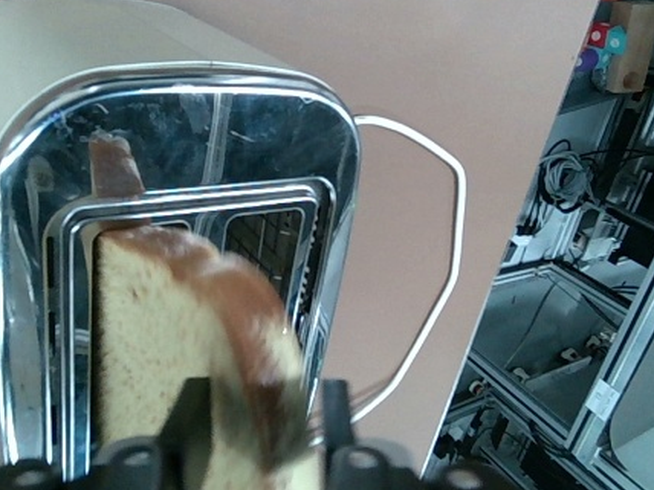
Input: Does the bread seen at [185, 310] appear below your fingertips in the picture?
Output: No.
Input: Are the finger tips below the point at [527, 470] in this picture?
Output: No.
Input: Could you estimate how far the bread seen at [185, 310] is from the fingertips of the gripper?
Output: 38 millimetres in a straight line.
